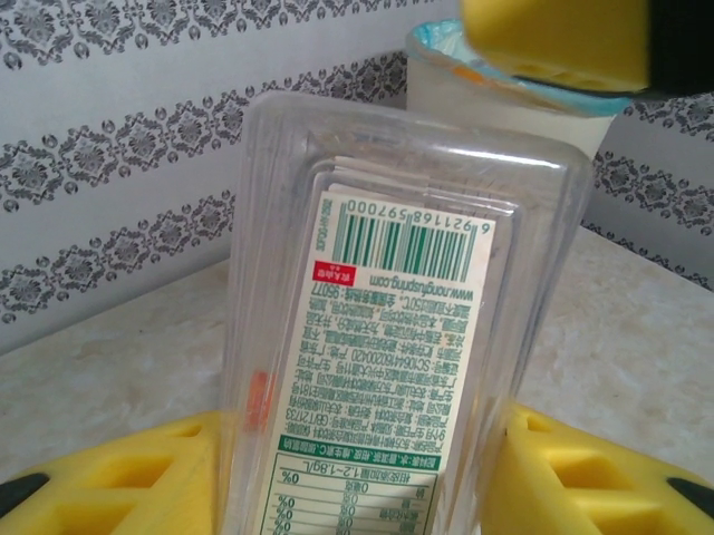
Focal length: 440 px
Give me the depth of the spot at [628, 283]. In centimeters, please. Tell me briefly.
Estimated at 64 centimetres.
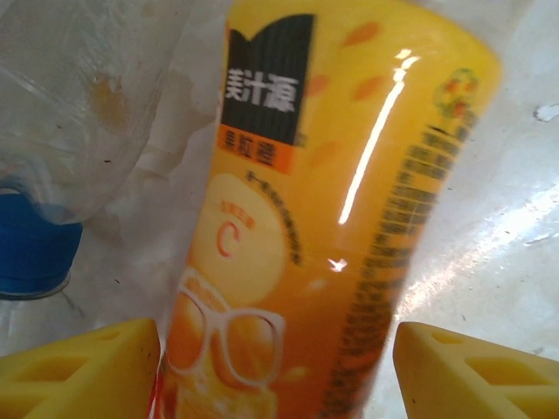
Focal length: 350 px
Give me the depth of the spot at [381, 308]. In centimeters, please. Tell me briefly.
Estimated at 7 centimetres.
